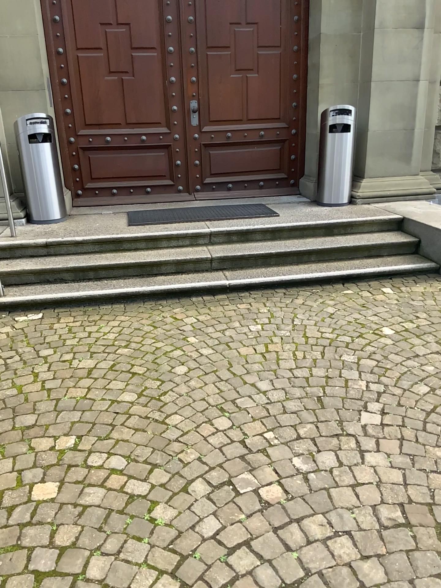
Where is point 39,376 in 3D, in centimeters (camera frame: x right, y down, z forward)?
(-103, 51, 281)

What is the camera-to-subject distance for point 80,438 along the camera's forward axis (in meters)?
2.27

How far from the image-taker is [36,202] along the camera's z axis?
189 inches

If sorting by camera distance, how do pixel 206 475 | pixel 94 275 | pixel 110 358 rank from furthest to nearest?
pixel 94 275, pixel 110 358, pixel 206 475

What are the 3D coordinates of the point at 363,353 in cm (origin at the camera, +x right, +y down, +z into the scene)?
(87, 40, 296)

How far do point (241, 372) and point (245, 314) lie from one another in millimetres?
830

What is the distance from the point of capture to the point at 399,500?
6.11 feet

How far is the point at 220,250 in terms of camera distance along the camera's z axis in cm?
439

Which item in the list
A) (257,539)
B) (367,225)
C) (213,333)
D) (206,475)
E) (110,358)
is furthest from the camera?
(367,225)

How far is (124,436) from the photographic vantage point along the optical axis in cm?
228

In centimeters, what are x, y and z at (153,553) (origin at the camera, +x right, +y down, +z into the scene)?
(-22, 91, 167)

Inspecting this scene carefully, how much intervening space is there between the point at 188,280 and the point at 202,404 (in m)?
1.69

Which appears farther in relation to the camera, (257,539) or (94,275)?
(94,275)

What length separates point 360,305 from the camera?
12.0 feet

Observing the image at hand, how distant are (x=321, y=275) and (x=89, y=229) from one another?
214 cm

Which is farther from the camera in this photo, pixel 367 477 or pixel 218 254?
pixel 218 254

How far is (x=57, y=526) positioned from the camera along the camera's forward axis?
5.89 feet

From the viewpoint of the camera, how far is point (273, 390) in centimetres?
262

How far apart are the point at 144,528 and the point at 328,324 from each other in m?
2.01

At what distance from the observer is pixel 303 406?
247 centimetres

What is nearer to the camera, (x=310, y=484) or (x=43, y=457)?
(x=310, y=484)

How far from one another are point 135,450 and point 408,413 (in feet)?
4.28

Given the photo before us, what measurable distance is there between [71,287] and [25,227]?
40.8 inches
